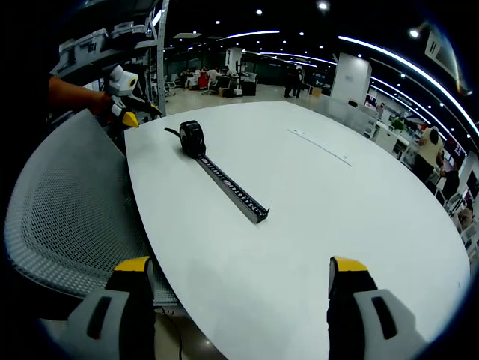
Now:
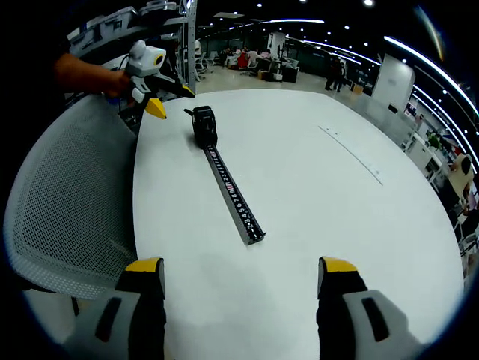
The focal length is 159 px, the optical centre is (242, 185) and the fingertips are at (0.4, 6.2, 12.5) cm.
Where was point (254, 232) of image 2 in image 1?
[258, 211]
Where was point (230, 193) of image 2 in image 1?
[230, 187]
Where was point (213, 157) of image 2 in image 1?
[206, 163]
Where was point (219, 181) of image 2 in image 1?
[218, 181]
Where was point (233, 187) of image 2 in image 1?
[230, 182]
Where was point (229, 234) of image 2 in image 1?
[236, 220]
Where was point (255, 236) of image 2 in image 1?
[259, 214]
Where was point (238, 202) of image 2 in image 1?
[239, 193]
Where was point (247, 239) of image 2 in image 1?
[254, 219]
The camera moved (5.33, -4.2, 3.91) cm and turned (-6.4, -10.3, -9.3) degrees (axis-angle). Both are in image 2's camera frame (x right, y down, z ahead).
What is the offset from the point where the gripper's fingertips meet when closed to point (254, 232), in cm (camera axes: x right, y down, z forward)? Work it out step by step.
Match in image 1: (258, 211)
Lens distortion: small
With the camera's turn undone = (258, 211) rotated by (6.4, 10.3, 9.3) degrees = (284, 198)
Parallax in y = 198 - 232 = -34 px
Pixels from centre = 198 - 185 = 13 px
Depth = (focal length * move down - pixels from centre * move ahead) / parallax = (159 * (-4.2) - 13 * 3.91) / (-34) = (-667.8 - 50.83) / (-34) = -718.63 / (-34) = 21.1 cm
Right of the camera ~ 1.7 cm
Down from the camera ~ 6.4 cm
Offset = (right, down, depth) - fingertips = (1.7, 6.4, 21.1) - (0.4, 6.2, 12.5) = (1.3, 0.2, 8.6) cm
Is that point where the fingertips would close? no
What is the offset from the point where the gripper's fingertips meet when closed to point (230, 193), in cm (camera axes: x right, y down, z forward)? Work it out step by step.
Match in image 1: (230, 187)
Lens distortion: small
With the camera's turn undone = (230, 187) rotated by (6.4, 10.3, 9.3) degrees = (260, 170)
Parallax in x = 260 - 230 = 30 px
Pixels from centre = 260 - 242 = 18 px
Depth = (focal length * move right - pixels from centre * move ahead) / parallax = (159 * 5.33 - 18 * 3.91) / 30 = (847.47 - 70.38) / 30 = 777.09 / 30 = 25.9 cm
Right of the camera = (x - centre x) * depth / focal length = (230 - 242) * 25.9 / 159 = -2.0 cm
Down from the camera = (y - centre y) * depth / focal length = (193 - 185) * 25.9 / 159 = 1.3 cm
Offset = (right, down, depth) - fingertips = (-2.0, 1.3, 25.9) - (0.4, 6.2, 12.5) = (-2.4, -4.9, 13.4) cm
Is that point where the fingertips would close? no
